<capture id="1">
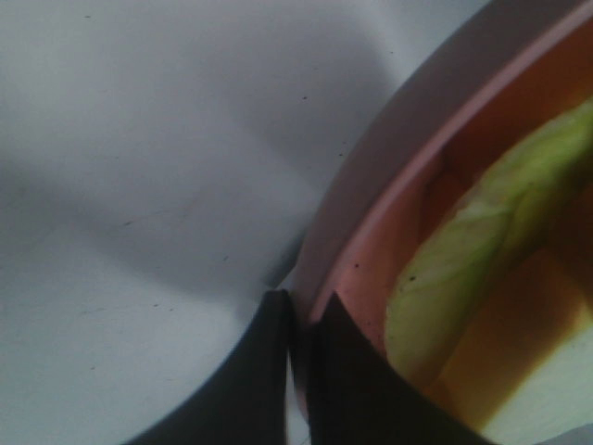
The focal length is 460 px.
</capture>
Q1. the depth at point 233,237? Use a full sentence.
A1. The depth at point 233,237 is 30.1 centimetres.

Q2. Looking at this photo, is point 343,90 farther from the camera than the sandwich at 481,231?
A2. Yes

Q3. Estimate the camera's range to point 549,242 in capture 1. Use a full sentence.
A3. The range from the camera to point 549,242 in capture 1 is 11.3 centimetres.

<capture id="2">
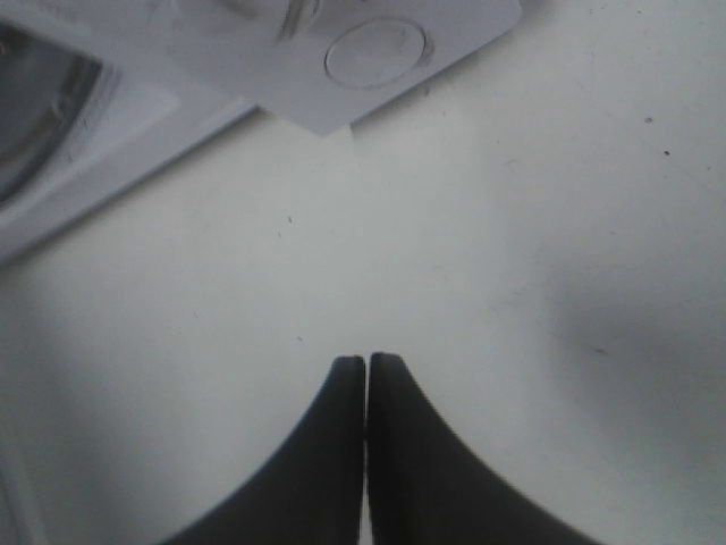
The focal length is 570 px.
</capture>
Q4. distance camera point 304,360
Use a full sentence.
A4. The picture puts point 304,360 at a depth of 24.8 centimetres.

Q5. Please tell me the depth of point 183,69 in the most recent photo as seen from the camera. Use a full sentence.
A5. Relative to the camera, point 183,69 in the most recent photo sits at a depth of 18.1 centimetres.

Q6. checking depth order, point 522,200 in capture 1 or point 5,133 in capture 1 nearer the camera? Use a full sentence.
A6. From the camera's viewpoint, the closer of point 522,200 in capture 1 and point 5,133 in capture 1 is point 522,200 in capture 1.

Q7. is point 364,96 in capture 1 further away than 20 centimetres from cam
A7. Yes

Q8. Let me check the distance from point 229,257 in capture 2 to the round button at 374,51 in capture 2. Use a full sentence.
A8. From point 229,257 in capture 2 to the round button at 374,51 in capture 2 it is 13.5 centimetres.

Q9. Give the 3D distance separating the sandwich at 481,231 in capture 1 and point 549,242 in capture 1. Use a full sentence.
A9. As the crow flies, the sandwich at 481,231 in capture 1 to point 549,242 in capture 1 is 1.6 centimetres.

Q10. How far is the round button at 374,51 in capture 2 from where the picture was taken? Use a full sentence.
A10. Relative to the camera, the round button at 374,51 in capture 2 sits at a depth of 19.4 centimetres.

